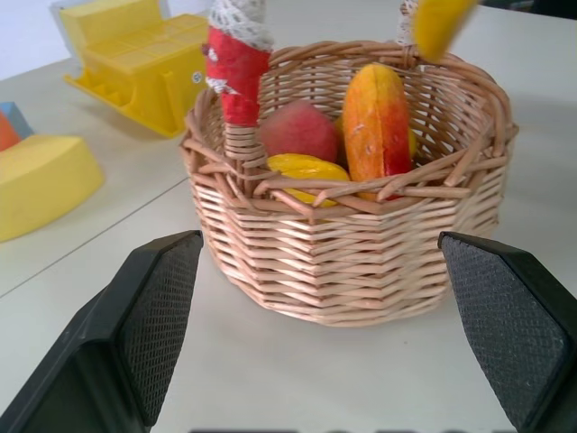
The camera is separated from the point at x=481, y=140 by 16.3 centimetres.
The estimated depth of the point at x=415, y=84 from the camera is 26.8 centimetres.
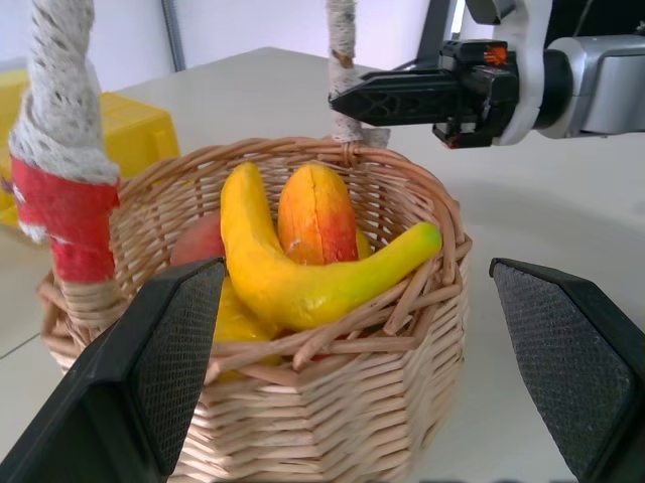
The camera is separated from the point at x=306, y=443 by 14.8 centimetres.
The estimated depth of the point at x=466, y=127 from the camera is 23.1 centimetres.
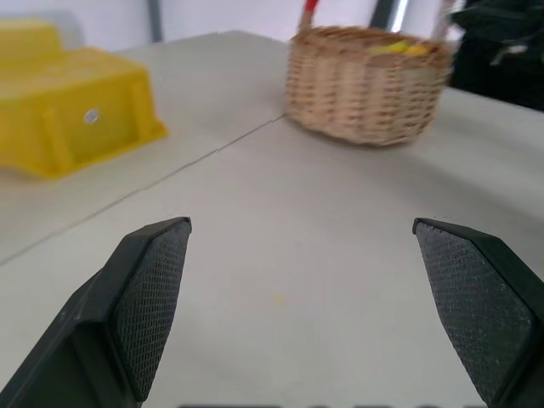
The camera is separated from the point at x=494, y=340 by 6.7 centimetres.
The estimated depth of the point at x=76, y=234 from the camera is 28.0 centimetres.
